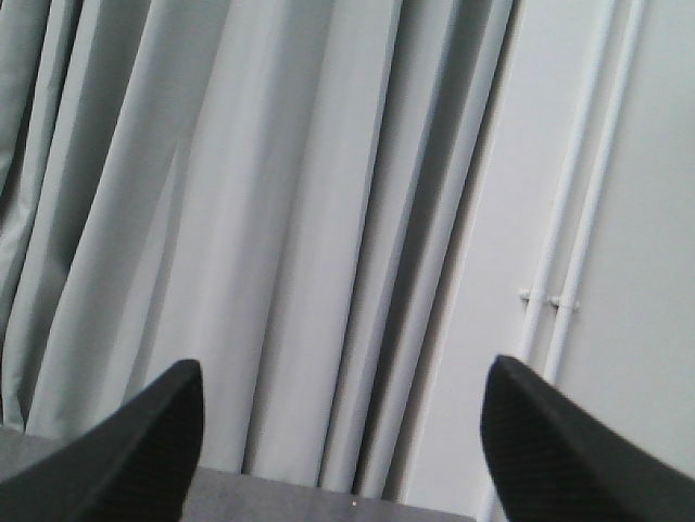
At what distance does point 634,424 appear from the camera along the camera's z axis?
0.800m

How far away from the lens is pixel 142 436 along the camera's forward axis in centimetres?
8.5

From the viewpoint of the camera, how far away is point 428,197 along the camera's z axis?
78.3 cm

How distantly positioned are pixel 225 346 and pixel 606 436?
0.689 m

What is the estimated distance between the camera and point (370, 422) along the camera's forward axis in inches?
30.90

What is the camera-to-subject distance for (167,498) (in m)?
0.096

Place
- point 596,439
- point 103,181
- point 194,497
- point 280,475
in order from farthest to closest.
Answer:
point 280,475 > point 103,181 > point 194,497 > point 596,439

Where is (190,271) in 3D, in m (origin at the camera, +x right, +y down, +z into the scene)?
(-0.231, 0.031, 0.766)

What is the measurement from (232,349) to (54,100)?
0.402 meters

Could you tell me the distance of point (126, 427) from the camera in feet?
0.276

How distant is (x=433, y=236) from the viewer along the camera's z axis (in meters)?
0.773

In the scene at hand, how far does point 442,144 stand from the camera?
2.569 ft

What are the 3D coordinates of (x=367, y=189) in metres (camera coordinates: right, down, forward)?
(0.023, -0.084, 0.744)

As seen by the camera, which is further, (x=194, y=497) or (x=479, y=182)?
(x=479, y=182)

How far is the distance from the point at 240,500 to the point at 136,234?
0.379 meters

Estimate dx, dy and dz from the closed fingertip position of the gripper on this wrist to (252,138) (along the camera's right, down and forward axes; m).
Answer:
(-0.136, -0.184, 0.613)

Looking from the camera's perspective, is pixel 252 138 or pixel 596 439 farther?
pixel 252 138

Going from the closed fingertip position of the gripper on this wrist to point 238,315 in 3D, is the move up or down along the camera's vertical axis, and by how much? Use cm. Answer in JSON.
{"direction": "down", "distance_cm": 5.9}

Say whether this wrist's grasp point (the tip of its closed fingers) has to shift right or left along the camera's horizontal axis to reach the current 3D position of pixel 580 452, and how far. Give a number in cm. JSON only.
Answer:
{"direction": "right", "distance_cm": 3.3}

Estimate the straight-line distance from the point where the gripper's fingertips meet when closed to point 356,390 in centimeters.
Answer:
66.2

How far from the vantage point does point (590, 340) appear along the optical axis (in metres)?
0.790

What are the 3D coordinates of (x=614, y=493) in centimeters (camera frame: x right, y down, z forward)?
(3.4, 3.1, 6.9)

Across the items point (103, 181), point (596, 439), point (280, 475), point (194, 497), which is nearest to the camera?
point (596, 439)

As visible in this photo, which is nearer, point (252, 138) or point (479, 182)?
point (252, 138)

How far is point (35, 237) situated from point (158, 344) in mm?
213

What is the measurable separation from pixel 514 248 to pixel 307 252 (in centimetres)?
30.2

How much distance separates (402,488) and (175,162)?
0.574 m
